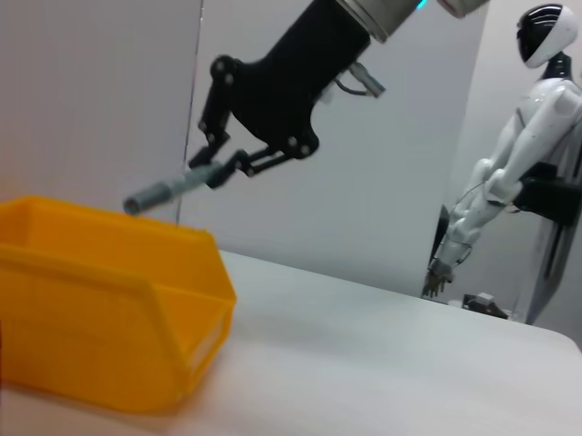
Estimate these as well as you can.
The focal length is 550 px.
larger camera distance pixel 450,19 or pixel 487,54:
pixel 487,54
farther item, pixel 25,308 vs pixel 515,289:
pixel 515,289
line length pixel 450,19 to pixel 316,357:
19.9 in
viewer distance to pixel 517,67:
88.9 in
d(pixel 25,308, pixel 87,105):
10.9 in
pixel 517,67 distance from pixel 515,289:
37.1 in
